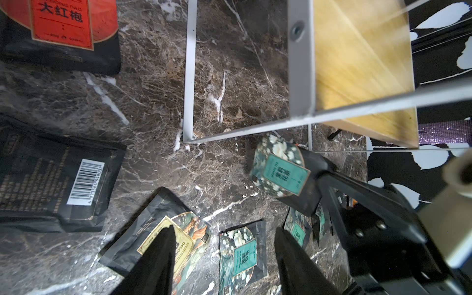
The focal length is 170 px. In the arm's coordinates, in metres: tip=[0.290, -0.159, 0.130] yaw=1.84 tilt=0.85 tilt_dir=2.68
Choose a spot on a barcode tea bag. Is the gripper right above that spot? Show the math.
Barcode tea bag: pixel (55, 179)
Spot straight below the gripper: (171, 202)
Offset right in the picture: about -0.092 m
Offset up in the picture: about 0.028 m
Picture right, in the arm's axes = (cos(yaw), sin(yaw)) = (cos(1.84), sin(1.84)) = (-0.266, 0.964)
Picture up, in the arm's axes = (-sin(yaw), cos(yaw)) = (-0.964, -0.266)
Move = offset right * picture right + offset up * picture up = -0.092 * (-0.266, 0.964) + 0.028 * (-0.964, -0.266) = (-0.003, -0.096) m
New position = tip + move = (0.290, -0.159) + (-0.003, -0.096) = (0.287, -0.255) m
Distance to move = sqrt((-0.003)^2 + (-0.096)^2) = 0.096 m
Lined up (within 0.02 m)? 0.096 >= 0.02, so no
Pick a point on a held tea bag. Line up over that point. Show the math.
Held tea bag: pixel (279, 166)
Spot straight below the gripper: (171, 202)
Offset right in the picture: about 0.104 m
Offset up in the picture: about 0.037 m
Picture right, in the arm's axes = (cos(yaw), sin(yaw)) = (cos(1.84), sin(1.84)) = (-0.266, 0.964)
Picture up, in the arm's axes = (-sin(yaw), cos(yaw)) = (-0.964, -0.266)
Move = offset right * picture right + offset up * picture up = 0.104 * (-0.266, 0.964) + 0.037 * (-0.964, -0.266) = (-0.063, 0.090) m
New position = tip + move = (0.290, -0.159) + (-0.063, 0.090) = (0.227, -0.069) m
Distance to move = sqrt((-0.063)^2 + 0.090^2) = 0.110 m
Lined up already (within 0.02 m)? 0.110 >= 0.02, so no
